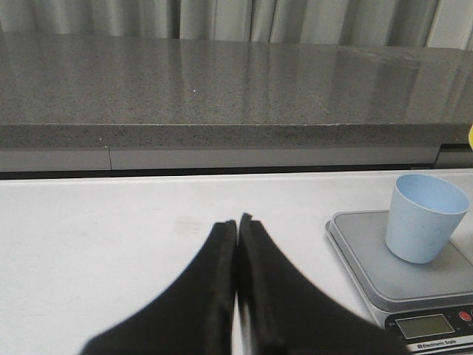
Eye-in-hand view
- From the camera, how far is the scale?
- The scale has a depth from the camera of 37.2 cm.
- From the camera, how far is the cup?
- The cup has a depth from the camera of 37.0 cm.
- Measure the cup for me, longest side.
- The maximum extent of the cup is roughly 9.8 cm.
